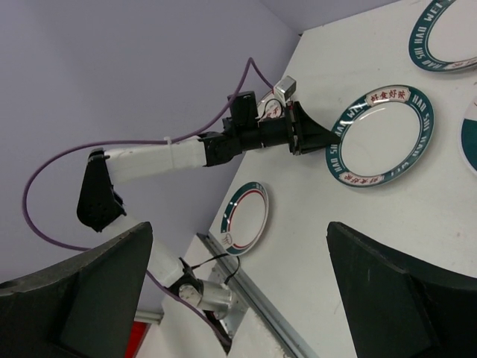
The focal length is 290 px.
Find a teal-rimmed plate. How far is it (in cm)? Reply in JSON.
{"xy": [246, 214], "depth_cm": 78.2}
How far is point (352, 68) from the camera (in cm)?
66.0
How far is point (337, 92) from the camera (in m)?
0.67
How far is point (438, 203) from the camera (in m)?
0.41
